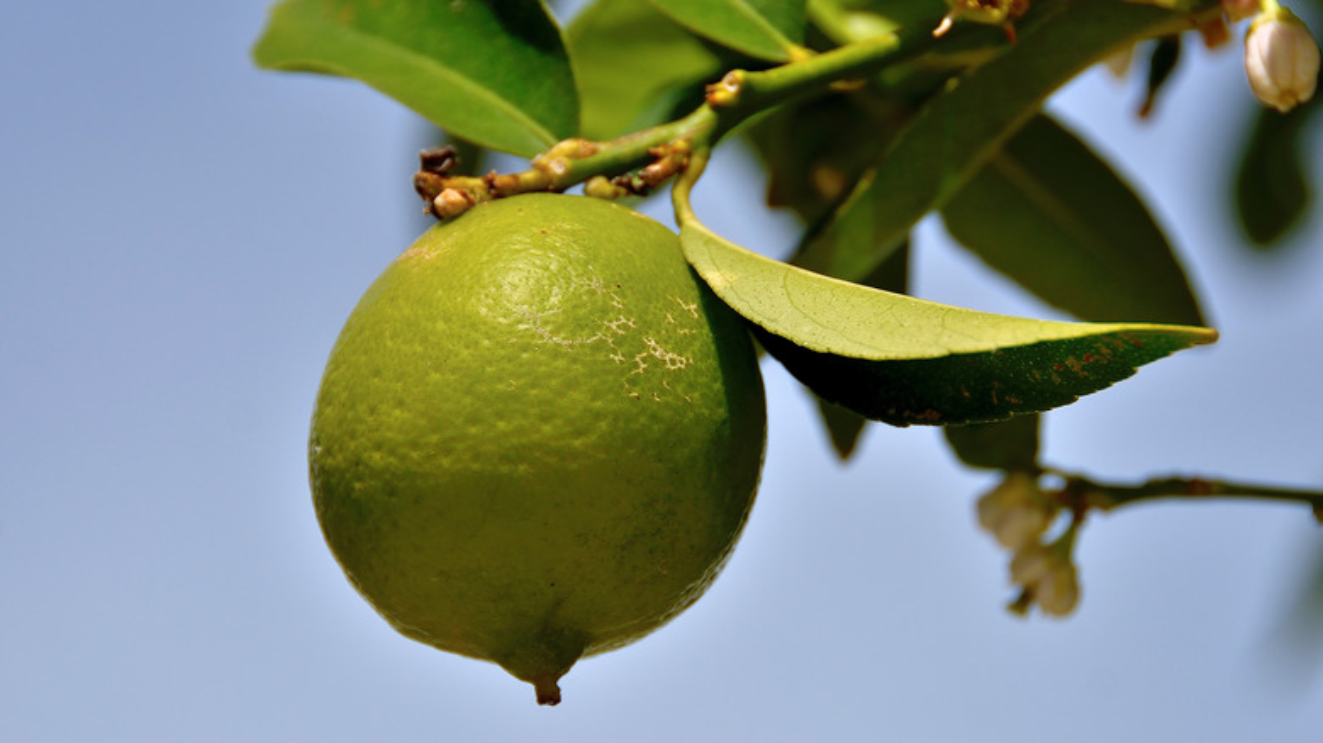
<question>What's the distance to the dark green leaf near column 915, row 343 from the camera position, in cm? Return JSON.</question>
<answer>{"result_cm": 21.0}</answer>
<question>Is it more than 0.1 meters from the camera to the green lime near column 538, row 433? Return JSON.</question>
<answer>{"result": true}</answer>
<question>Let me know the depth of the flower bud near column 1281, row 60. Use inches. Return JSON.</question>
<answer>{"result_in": 10.1}</answer>
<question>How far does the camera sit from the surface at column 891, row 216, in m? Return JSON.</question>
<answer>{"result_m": 0.277}</answer>
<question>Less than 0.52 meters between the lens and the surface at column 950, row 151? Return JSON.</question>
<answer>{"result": true}</answer>
